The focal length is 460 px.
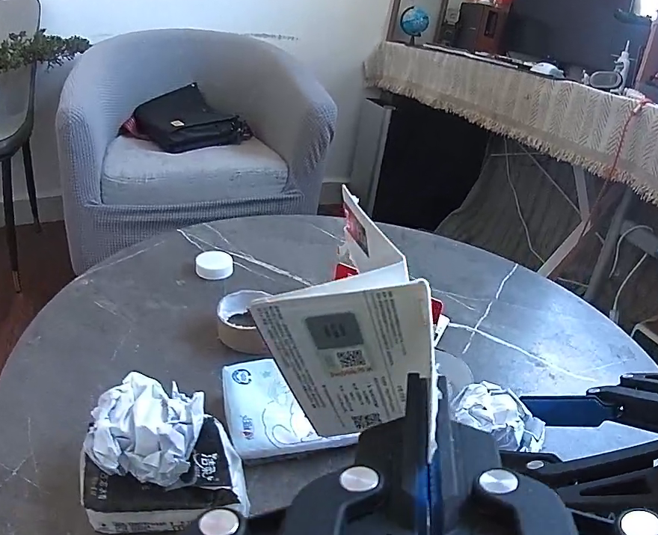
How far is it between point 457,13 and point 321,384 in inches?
75.41

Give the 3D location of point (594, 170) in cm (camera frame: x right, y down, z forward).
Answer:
(54.8, -21.0, 83.1)

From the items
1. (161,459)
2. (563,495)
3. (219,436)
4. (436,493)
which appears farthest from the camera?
(219,436)

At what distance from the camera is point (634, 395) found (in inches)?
7.46

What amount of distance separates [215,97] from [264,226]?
1.086m

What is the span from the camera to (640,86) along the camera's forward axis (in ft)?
3.011

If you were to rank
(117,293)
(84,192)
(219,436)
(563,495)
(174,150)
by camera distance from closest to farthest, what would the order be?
(563,495) → (219,436) → (117,293) → (84,192) → (174,150)

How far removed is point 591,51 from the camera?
1179 mm

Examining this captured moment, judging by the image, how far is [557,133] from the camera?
36.33 inches

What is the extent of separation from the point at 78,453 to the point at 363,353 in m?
0.177

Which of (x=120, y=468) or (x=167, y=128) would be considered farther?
(x=167, y=128)

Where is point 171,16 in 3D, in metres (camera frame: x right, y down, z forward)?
(-0.582, -0.842, 1.348)

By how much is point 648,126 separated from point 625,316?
24.66 inches

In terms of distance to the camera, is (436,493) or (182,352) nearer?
(436,493)

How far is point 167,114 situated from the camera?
1.238m

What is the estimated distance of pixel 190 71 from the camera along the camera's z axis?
1.367 metres

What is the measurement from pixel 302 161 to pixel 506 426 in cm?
101.5

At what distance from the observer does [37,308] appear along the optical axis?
1.087 m

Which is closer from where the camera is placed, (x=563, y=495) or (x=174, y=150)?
(x=563, y=495)

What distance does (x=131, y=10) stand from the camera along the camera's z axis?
1280 mm

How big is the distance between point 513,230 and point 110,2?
1.697 metres

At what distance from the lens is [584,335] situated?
1.118 feet

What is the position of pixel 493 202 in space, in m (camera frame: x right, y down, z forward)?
(0.649, -0.263, 1.730)
